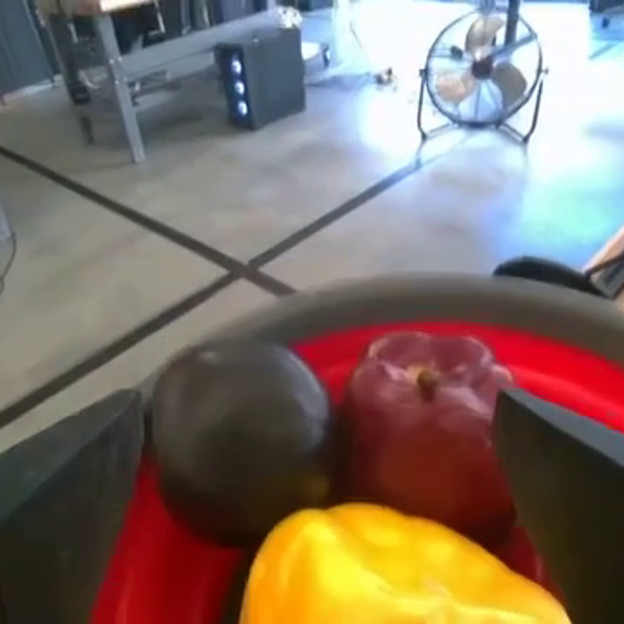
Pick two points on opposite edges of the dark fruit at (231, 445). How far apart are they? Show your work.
Real size ≈ 4.6 cm
Edges: (158, 463), (332, 422)
Apparent size = √((332 − 158)² + (463 − 422)²) = 179 px
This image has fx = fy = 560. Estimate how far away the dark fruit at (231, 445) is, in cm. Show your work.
Depth = focal length × real size / apparent size = 560 × 4.6 / 179 = 14.4 cm
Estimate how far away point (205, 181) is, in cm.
299.4
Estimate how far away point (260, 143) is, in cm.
332.5
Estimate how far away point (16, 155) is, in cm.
375.7
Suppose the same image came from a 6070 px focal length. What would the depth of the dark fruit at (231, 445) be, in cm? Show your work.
Depth = focal length × real size / apparent size = 6070 × 4.6 / 179 = 156.0 cm
